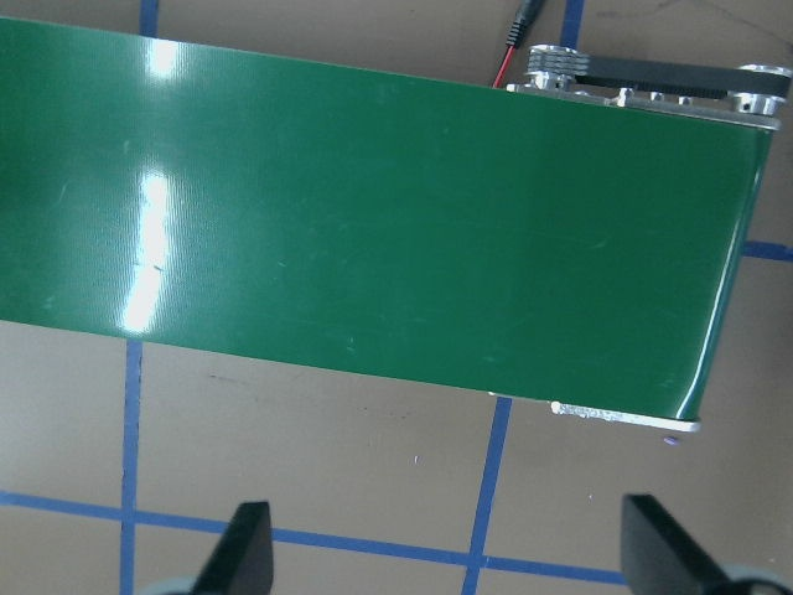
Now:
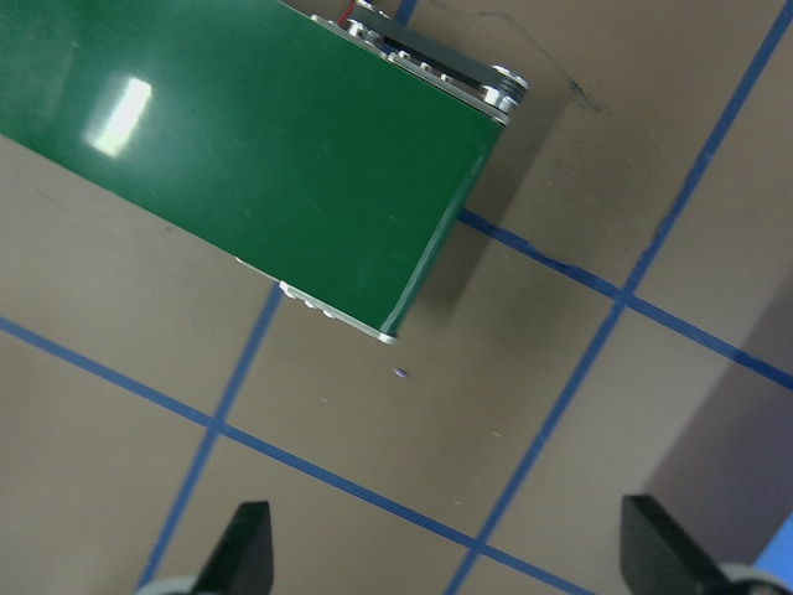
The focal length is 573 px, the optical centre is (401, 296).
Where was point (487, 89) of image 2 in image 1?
[740, 97]
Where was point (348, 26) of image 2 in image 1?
[533, 80]
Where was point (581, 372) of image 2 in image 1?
out of view
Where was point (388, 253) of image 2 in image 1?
[671, 329]
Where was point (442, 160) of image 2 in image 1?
[711, 200]
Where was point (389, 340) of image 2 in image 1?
[692, 427]
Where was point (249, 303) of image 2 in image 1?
[477, 419]
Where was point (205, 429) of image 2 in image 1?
[463, 568]
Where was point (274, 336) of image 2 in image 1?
[515, 446]
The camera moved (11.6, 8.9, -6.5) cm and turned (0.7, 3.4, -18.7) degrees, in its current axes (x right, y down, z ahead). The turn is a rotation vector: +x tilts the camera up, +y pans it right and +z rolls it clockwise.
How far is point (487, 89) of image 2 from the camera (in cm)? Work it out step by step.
Match in image 1: (740, 97)
Lens distortion: small
Corrected for the turn = (740, 97) rotated by (-0.7, -3.4, 18.7) degrees = (738, 221)
Disparity in x = 738 - 487 = 251 px
Pixels from centre = 738 - 401 = 337 px
Depth = (focal length × move right - pixels from centre × move ahead) / disparity = (573 × 11.6 - 337 × (-6.5)) / 251 = (6646.8 - (-2190.5)) / 251 = 8837.3 / 251 = 35.2 cm
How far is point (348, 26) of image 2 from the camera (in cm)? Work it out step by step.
Match in image 1: (533, 80)
Lens distortion: small
Corrected for the turn = (533, 80) rotated by (-0.7, -3.4, 18.7) degrees = (557, 138)
Disparity in x = 557 - 348 = 209 px
Pixels from centre = 557 - 401 = 156 px
Depth = (focal length × move right - pixels from centre × move ahead) / disparity = (573 × 11.6 - 156 × (-6.5)) / 209 = (6646.8 - (-1014)) / 209 = 7660.8 / 209 = 36.7 cm
